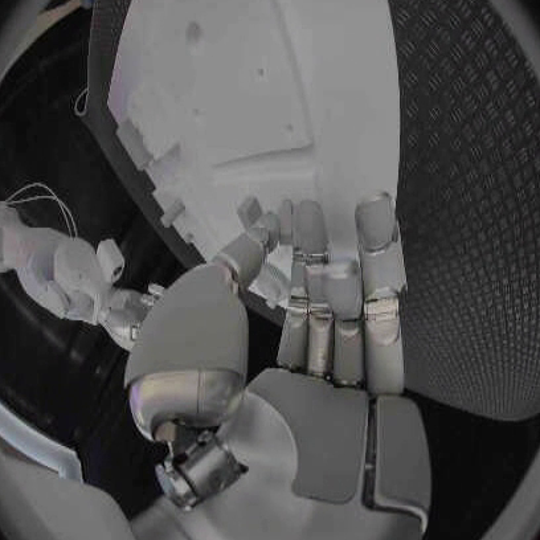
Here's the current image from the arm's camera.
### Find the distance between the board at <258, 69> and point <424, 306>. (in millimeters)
193

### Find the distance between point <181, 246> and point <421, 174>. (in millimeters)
547

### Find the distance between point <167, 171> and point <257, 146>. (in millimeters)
184

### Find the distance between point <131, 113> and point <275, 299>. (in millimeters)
277

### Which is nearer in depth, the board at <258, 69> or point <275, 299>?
board at <258, 69>

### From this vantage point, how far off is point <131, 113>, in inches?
5.9

